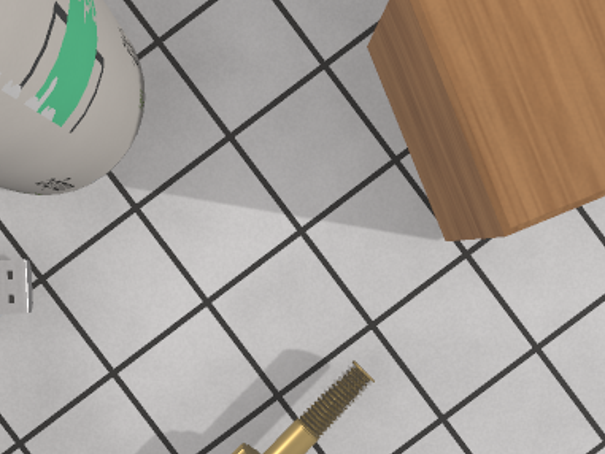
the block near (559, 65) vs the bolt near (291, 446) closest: The block
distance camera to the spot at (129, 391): 21.0 cm
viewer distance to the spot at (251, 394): 21.1 cm
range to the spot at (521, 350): 21.5 cm
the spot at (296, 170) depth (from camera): 21.4 cm
